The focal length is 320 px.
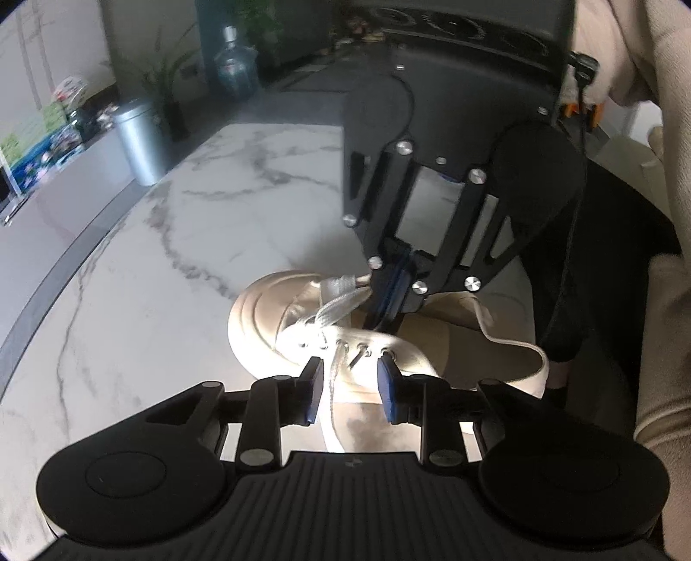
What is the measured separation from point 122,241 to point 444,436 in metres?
0.466

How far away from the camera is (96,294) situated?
0.308 m

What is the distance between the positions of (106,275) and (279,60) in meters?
2.497

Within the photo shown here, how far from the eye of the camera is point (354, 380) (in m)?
0.185

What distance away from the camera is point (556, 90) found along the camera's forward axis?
0.302 ft

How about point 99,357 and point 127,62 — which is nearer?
point 99,357

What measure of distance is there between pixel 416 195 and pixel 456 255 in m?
0.285

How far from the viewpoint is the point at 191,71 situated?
1582mm

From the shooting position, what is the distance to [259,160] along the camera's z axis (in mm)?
477

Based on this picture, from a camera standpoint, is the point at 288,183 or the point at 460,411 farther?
the point at 288,183

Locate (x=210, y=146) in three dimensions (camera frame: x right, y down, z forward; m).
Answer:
(-0.267, -0.265, 0.528)

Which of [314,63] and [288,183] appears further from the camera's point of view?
[314,63]

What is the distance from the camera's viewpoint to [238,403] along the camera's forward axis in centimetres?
9.6

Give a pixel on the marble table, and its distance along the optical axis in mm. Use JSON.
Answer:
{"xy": [172, 281], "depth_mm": 318}

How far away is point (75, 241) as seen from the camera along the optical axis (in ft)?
3.248

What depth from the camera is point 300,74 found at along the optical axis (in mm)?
2193

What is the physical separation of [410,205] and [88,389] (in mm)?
426

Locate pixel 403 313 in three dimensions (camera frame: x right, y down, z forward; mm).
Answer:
(28, 14, 173)
